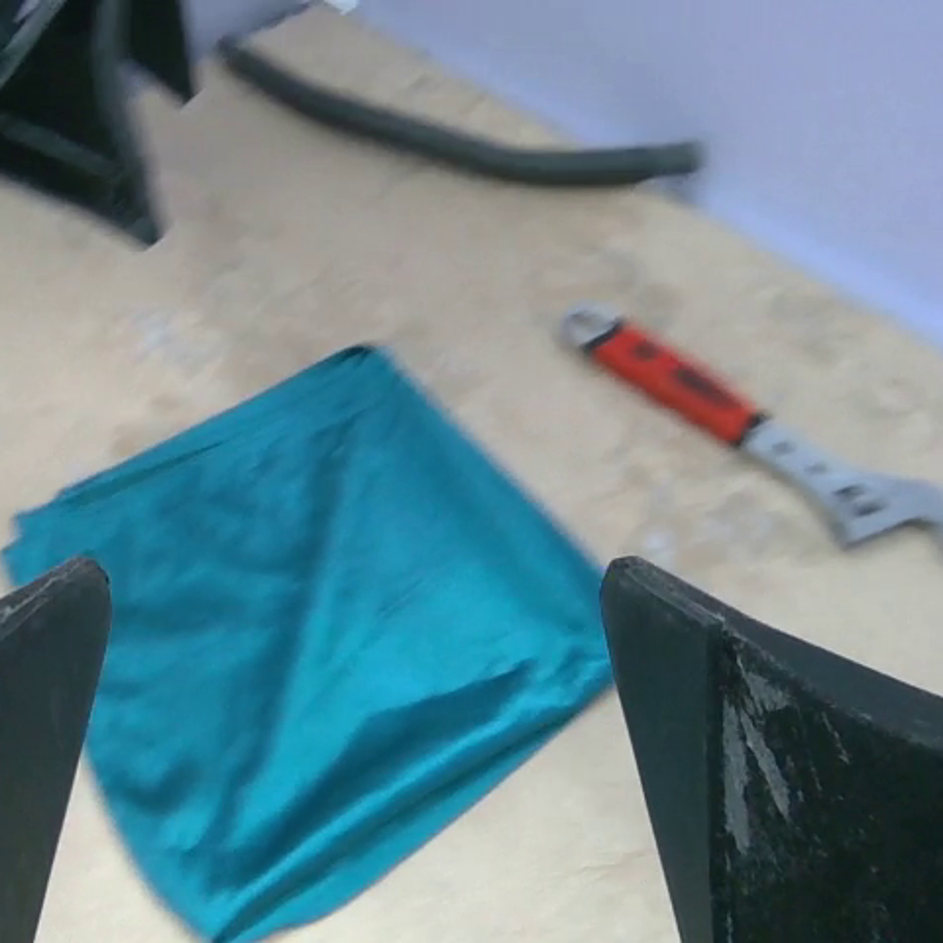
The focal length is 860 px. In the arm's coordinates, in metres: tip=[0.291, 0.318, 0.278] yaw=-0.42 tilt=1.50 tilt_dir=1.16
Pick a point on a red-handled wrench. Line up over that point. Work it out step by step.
Red-handled wrench: pixel (871, 501)
Spot straight below the gripper: (373, 869)
Error right in the picture ≈ 0.267 m
Error up in the picture ≈ 0.179 m
Picture right, in the arm's axes = (cos(yaw), sin(yaw)) = (cos(-0.42), sin(-0.42)) = (0.913, -0.408)
Picture up, in the arm's axes = (-sin(yaw), cos(yaw)) = (0.408, 0.913)
Move = error right × picture right + error up × picture up = 0.267 × (0.913, -0.408) + 0.179 × (0.408, 0.913) = (0.317, 0.054) m
New position = tip + move = (0.291, 0.318) + (0.317, 0.054) = (0.608, 0.372) m
Length of the move = √(0.317² + 0.054²) = 0.322 m
Lined up already (within 0.02 m)? 0.322 ≥ 0.02, so no
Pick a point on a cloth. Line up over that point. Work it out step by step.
Cloth: pixel (356, 657)
Spot straight below the gripper: (373, 869)
Error right in the picture ≈ -0.008 m
Error up in the picture ≈ 0.097 m
Picture right, in the arm's axes = (cos(yaw), sin(yaw)) = (cos(-0.42), sin(-0.42)) = (0.913, -0.408)
Picture up, in the arm's axes = (-sin(yaw), cos(yaw)) = (0.408, 0.913)
Move = error right × picture right + error up × picture up = -0.008 × (0.913, -0.408) + 0.097 × (0.408, 0.913) = (0.032, 0.092) m
New position = tip + move = (0.291, 0.318) + (0.032, 0.092) = (0.323, 0.410) m
Length of the move = √(0.032² + 0.092²) = 0.097 m
Lined up already (within 0.02 m)? 0.097 ≥ 0.02, so no
